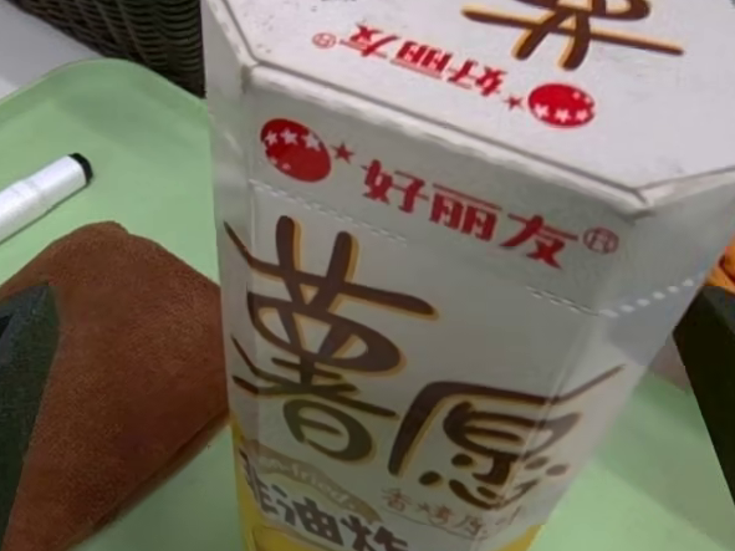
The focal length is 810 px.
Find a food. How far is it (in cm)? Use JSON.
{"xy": [511, 60], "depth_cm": 7.6}
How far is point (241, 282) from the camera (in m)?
0.106
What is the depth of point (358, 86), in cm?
7.4
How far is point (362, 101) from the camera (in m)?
0.073
